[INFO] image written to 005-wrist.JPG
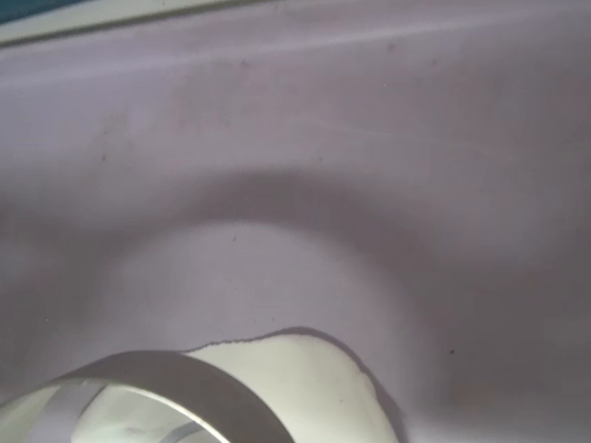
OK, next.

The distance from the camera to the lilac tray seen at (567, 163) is 12.7 centimetres.
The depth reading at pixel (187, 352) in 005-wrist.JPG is 16.0 centimetres.
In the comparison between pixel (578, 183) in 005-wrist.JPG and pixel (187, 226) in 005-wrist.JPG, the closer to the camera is pixel (578, 183) in 005-wrist.JPG.
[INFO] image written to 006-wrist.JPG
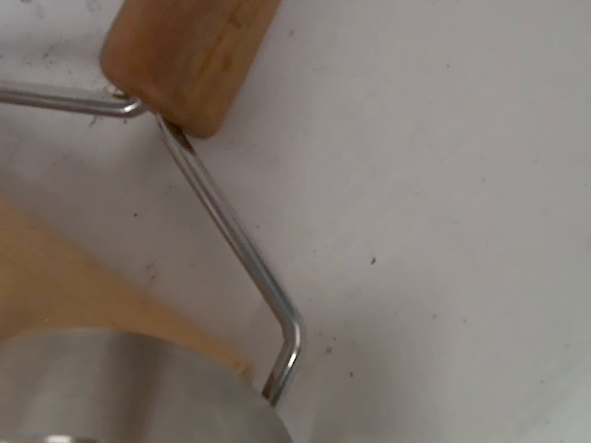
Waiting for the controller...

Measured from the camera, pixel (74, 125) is 12.6 centimetres away.
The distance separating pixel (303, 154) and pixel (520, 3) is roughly 5.9 centimetres.
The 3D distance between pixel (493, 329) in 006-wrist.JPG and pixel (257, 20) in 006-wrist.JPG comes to 8.4 centimetres.
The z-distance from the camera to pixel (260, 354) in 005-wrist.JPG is 15.1 centimetres.
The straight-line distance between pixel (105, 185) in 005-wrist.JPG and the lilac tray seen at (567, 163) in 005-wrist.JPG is 15.5 centimetres.
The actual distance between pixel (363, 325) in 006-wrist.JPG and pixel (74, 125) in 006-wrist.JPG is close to 8.9 centimetres.
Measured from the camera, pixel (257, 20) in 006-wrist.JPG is 10.5 centimetres away.
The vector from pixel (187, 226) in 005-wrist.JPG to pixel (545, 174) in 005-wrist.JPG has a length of 11.4 centimetres.
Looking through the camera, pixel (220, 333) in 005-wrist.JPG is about 15.9 centimetres away.
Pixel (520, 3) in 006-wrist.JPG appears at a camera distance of 11.2 centimetres.
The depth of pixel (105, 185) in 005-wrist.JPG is 17.9 centimetres.
